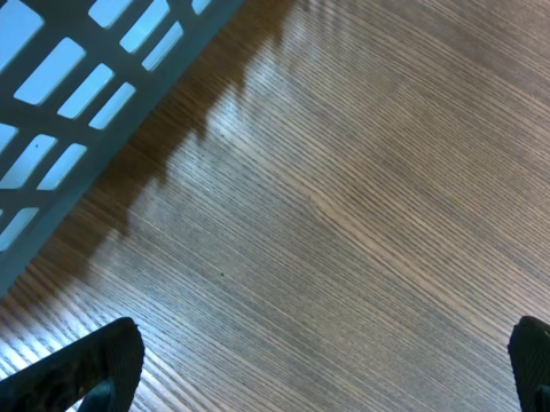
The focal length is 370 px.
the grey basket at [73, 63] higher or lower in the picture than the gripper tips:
Higher
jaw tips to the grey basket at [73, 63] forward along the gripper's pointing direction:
76 millimetres
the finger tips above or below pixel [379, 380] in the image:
Above
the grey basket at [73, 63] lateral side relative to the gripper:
Left
